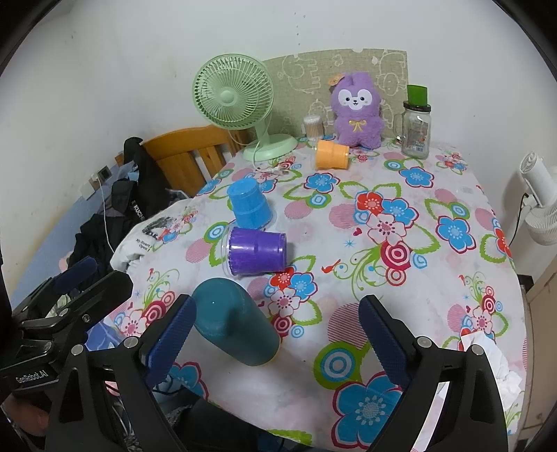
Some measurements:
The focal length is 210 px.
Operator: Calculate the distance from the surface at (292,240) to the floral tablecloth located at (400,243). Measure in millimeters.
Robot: 171 mm.
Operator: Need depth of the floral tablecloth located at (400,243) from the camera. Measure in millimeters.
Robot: 284 mm.
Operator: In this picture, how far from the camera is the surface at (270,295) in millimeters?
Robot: 284 mm.
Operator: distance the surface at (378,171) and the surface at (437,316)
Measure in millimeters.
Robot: 341 mm.
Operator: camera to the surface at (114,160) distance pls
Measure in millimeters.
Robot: 1077 mm.
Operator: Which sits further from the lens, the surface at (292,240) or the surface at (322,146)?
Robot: The surface at (322,146).
